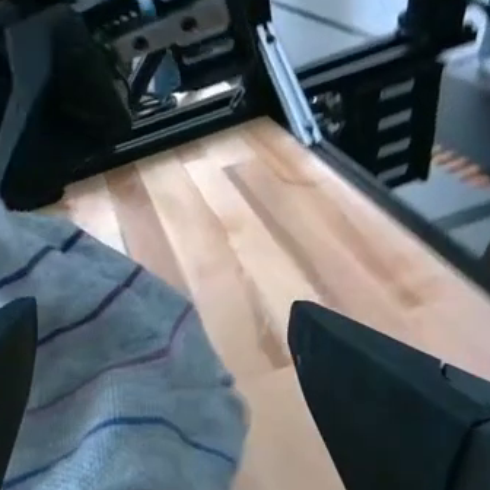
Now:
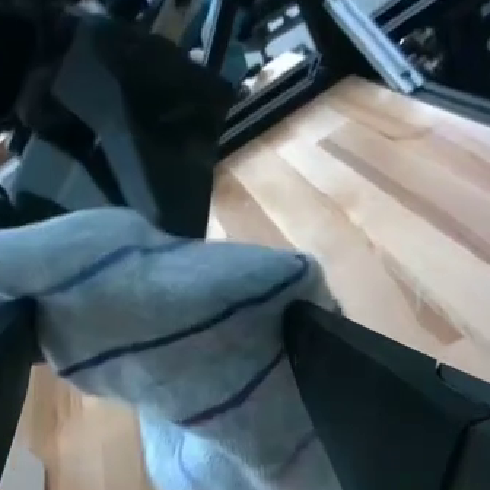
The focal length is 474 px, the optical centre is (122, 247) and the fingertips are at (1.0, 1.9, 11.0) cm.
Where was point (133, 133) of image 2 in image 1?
[31, 113]
